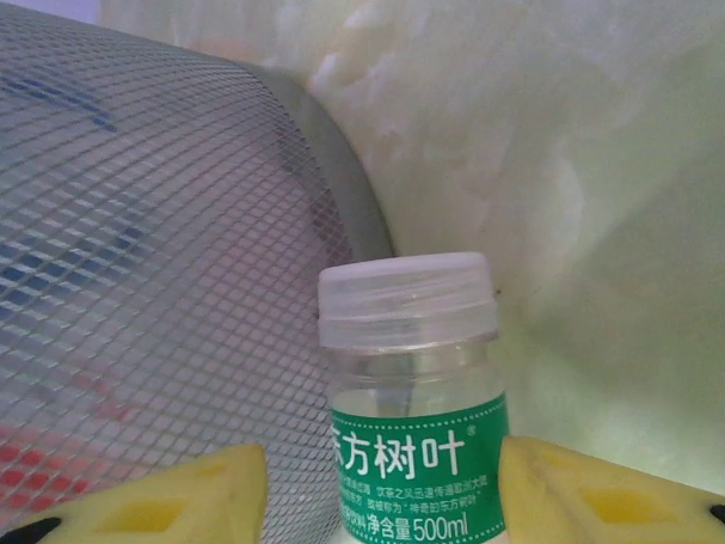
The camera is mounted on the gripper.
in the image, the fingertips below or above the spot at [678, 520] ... above
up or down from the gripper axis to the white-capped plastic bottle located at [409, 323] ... up
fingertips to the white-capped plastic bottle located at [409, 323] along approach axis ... 0.9 centimetres
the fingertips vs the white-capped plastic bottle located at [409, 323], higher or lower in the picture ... lower
